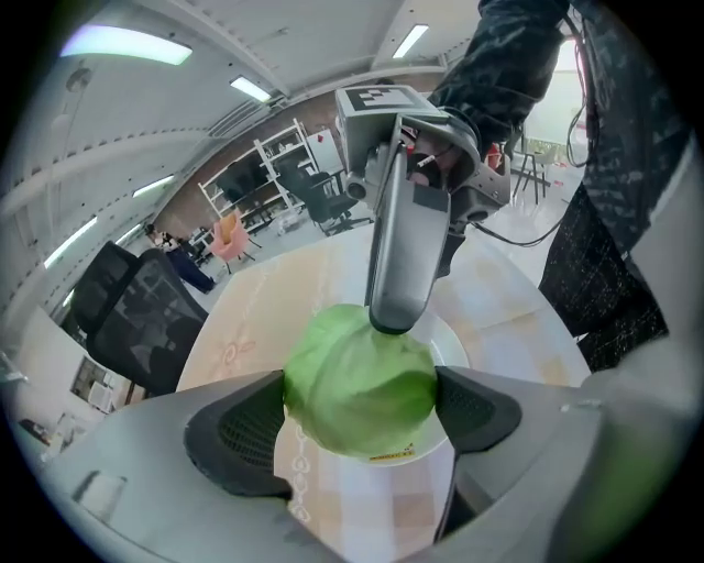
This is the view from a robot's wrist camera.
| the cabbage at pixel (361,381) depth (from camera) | 59 mm. |
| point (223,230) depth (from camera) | 2456 mm. |
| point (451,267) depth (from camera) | 205 mm. |
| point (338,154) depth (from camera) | 3085 mm. |
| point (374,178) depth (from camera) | 112 mm. |
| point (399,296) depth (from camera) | 72 mm. |
